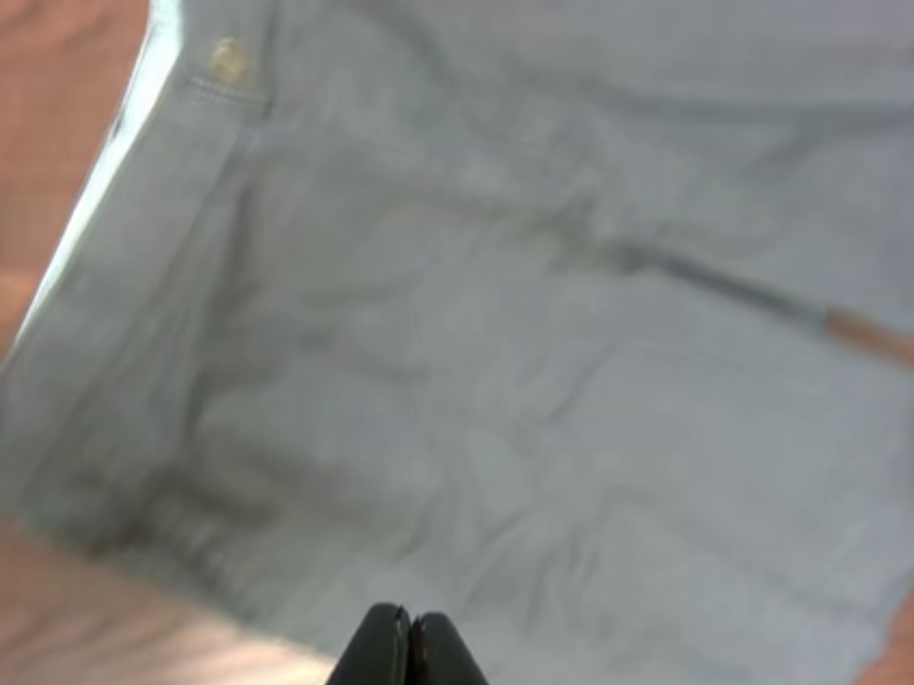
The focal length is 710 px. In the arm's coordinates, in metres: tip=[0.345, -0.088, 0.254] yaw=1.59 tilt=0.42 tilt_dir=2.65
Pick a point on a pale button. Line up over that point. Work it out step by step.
Pale button: pixel (225, 61)
Spot straight below the gripper: (299, 411)
Offset right in the image ~ -0.034 m
Offset up in the image ~ 0.165 m
Image right, in the arm's axes = (cos(yaw), sin(yaw)) = (cos(1.59), sin(1.59)) = (-0.019, 1.000)
Image up, in the arm's axes = (-sin(yaw), cos(yaw)) = (-1.000, -0.019)
Move = offset right * image right + offset up * image up = -0.034 * (-0.019, 1.000) + 0.165 * (-1.000, -0.019) = (-0.164, -0.037) m
Goal = tip + move = (0.345, -0.088) + (-0.164, -0.037) = (0.181, -0.125) m
Distance to move = sqrt((-0.164)**2 + (-0.037)**2) = 0.168 m
Lined up before moving (within 0.02 m)? 0.168 >= 0.02, so no
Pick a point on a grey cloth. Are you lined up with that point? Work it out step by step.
Grey cloth: pixel (351, 398)
Spot straight below the gripper: (299, 411)
Offset right in the image ~ 0.025 m
Offset up in the image ~ 0.006 m
Image right, in the arm's axes = (cos(yaw), sin(yaw)) = (cos(1.59), sin(1.59)) = (-0.019, 1.000)
Image up, in the arm's axes = (-sin(yaw), cos(yaw)) = (-1.000, -0.019)
Move = offset right * image right + offset up * image up = 0.025 * (-0.019, 1.000) + 0.006 * (-1.000, -0.019) = (-0.006, 0.025) m
Goal = tip + move = (0.345, -0.088) + (-0.006, 0.025) = (0.339, -0.063) m
Distance to move = sqrt((-0.006)**2 + 0.025**2) = 0.026 m
Lined up (within 0.02 m)? 0.026 >= 0.02, so no
